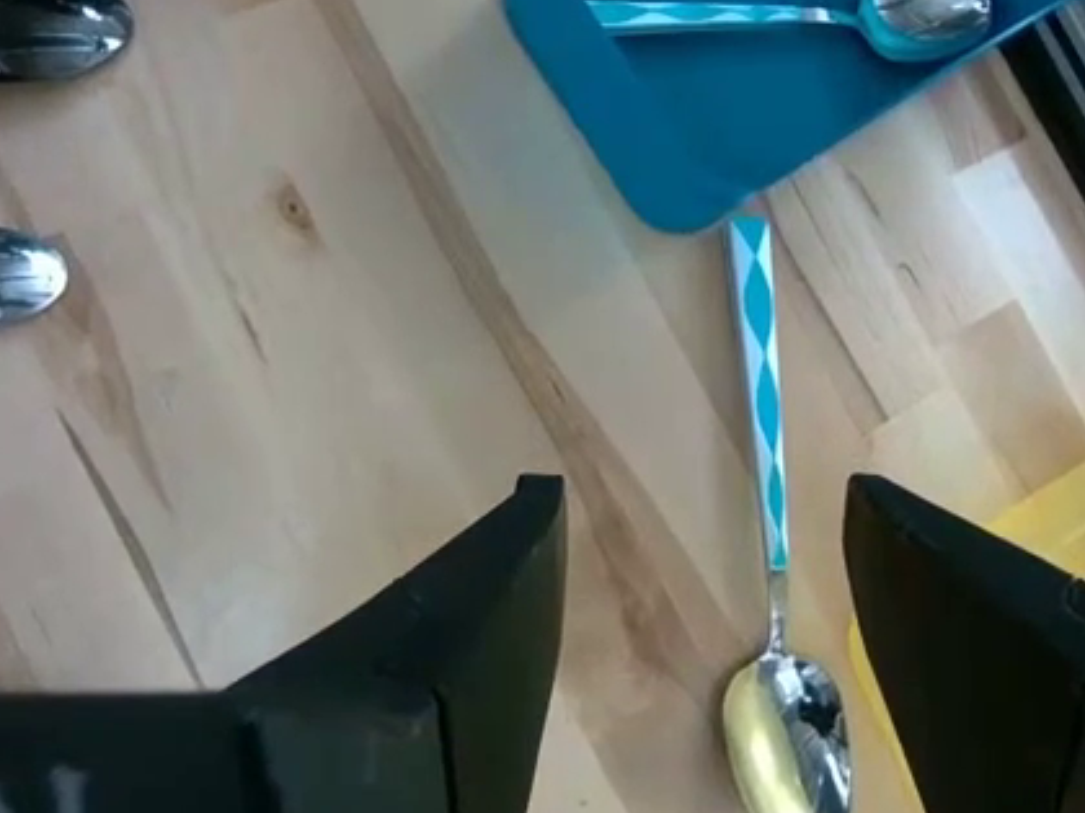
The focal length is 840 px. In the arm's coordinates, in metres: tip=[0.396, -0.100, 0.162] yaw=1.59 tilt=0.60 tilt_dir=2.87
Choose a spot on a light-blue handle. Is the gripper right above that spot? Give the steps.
Light-blue handle: at (750, 228)
Where the gripper would land: (582, 542)
Gap right in the image ≈ 0.055 m
Gap up in the image ≈ 0.105 m
Image right, in the arm's axes = (cos(yaw), sin(yaw)) = (cos(1.59), sin(1.59)) = (-0.019, 1.000)
Image up, in the arm's axes = (-sin(yaw), cos(yaw)) = (-1.000, -0.019)
Move = gap right * image right + gap up * image up = 0.055 * (-0.019, 1.000) + 0.105 * (-1.000, -0.019) = (-0.106, 0.053) m
New position = tip + move = (0.396, -0.100) + (-0.106, 0.053) = (0.290, -0.047) m
Distance to move = sqrt((-0.106)^2 + 0.053^2) = 0.119 m
Lined up (within 0.02 m)? 0.119 >= 0.02, so no
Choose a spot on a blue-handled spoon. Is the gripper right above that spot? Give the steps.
Blue-handled spoon: at (918, 19)
Where the gripper would land: (582, 542)
Gap right in the image ≈ 0.120 m
Gap up in the image ≈ 0.190 m
Image right, in the arm's axes = (cos(yaw), sin(yaw)) = (cos(1.59), sin(1.59)) = (-0.019, 1.000)
Image up, in the arm's axes = (-sin(yaw), cos(yaw)) = (-1.000, -0.019)
Move = gap right * image right + gap up * image up = 0.120 * (-0.019, 1.000) + 0.190 * (-1.000, -0.019) = (-0.192, 0.116) m
New position = tip + move = (0.396, -0.100) + (-0.192, 0.116) = (0.204, 0.016) m
Distance to move = sqrt((-0.192)^2 + 0.116^2) = 0.224 m
Lined up (within 0.02 m)? 0.224 >= 0.02, so no
